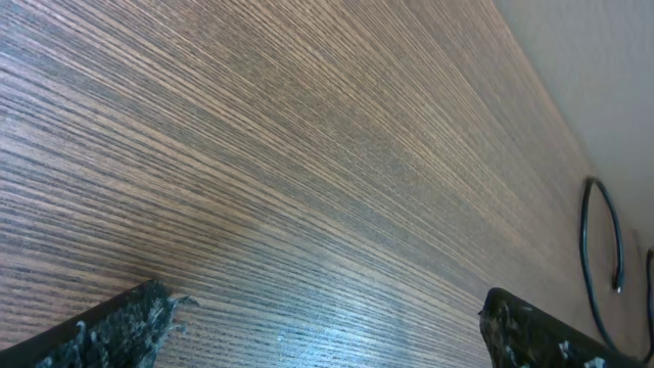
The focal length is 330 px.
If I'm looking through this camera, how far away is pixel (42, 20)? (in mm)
About 89 millimetres
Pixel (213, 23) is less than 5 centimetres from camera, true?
No
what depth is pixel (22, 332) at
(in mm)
About 81 millimetres
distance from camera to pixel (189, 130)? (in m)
About 0.111 metres
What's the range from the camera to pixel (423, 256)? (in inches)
About 7.2 inches
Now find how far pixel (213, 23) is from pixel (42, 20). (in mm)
About 49 millimetres
